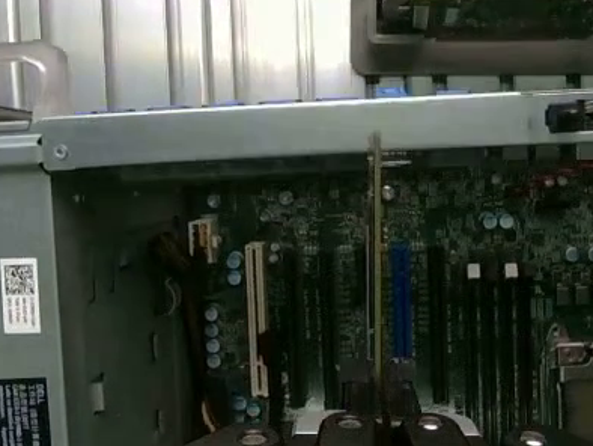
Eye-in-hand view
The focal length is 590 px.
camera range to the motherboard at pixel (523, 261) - 327 millimetres.
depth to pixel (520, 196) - 326 millimetres.
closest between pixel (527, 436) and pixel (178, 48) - Pixel (527, 436).
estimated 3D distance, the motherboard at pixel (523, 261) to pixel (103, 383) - 224 millimetres.
